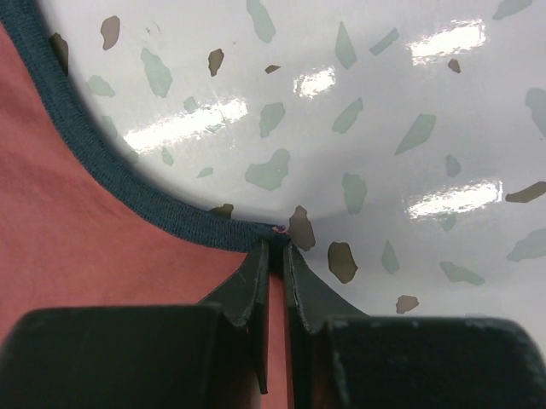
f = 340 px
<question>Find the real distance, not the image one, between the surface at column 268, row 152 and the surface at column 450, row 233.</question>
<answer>About 81 millimeters</answer>
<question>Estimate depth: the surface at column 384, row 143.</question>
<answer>About 129 millimeters</answer>
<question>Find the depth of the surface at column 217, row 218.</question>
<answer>About 153 millimeters</answer>
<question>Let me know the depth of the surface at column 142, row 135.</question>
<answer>About 152 millimeters</answer>
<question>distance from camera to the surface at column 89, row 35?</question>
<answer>About 142 millimeters</answer>
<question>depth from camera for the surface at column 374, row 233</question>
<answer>About 142 millimeters</answer>
